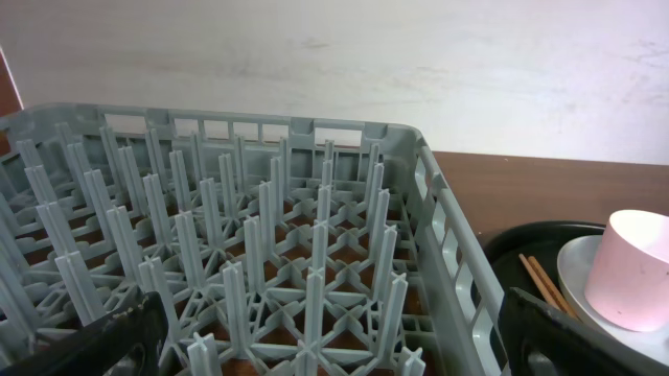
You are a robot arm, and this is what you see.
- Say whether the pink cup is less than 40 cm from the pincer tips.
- Yes.
